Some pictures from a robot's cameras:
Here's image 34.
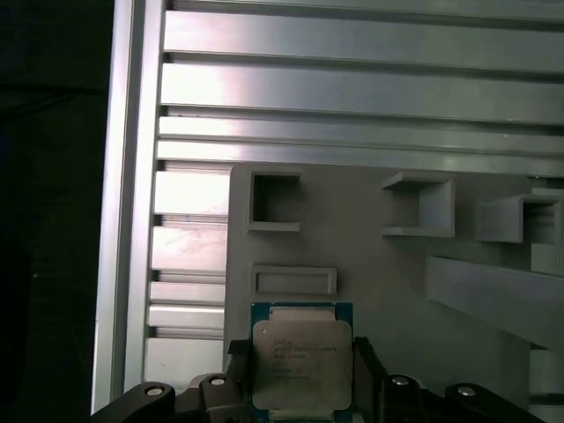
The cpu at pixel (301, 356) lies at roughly 15 cm from the camera.
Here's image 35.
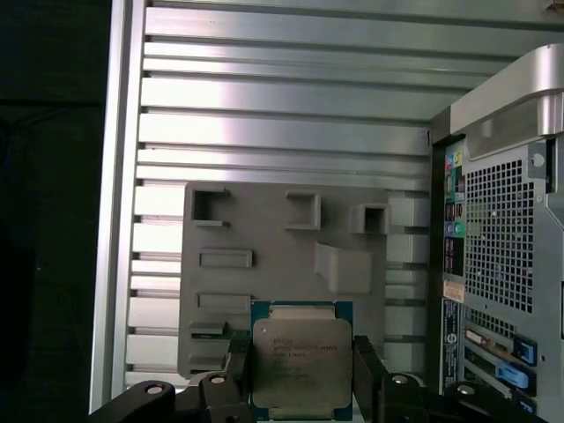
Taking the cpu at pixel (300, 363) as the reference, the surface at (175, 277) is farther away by 23 cm.
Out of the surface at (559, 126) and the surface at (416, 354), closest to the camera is the surface at (559, 126).
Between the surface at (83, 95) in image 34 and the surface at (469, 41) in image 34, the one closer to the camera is the surface at (469, 41) in image 34.
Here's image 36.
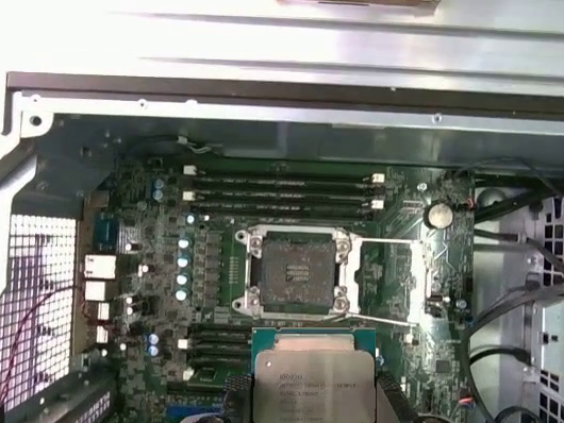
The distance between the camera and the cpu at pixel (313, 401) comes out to 15 cm.
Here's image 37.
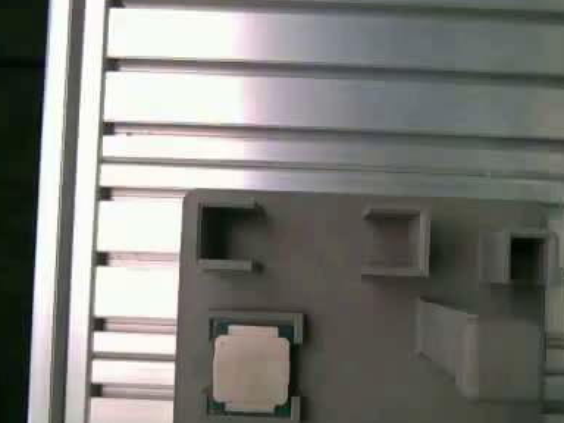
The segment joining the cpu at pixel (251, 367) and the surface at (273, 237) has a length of 8 cm.
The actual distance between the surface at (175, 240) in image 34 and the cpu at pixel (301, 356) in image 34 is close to 14 cm.
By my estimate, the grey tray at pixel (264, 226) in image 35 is 37 cm from the camera.
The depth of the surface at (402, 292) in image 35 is 38 cm.
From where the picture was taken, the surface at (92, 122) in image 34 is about 107 cm away.
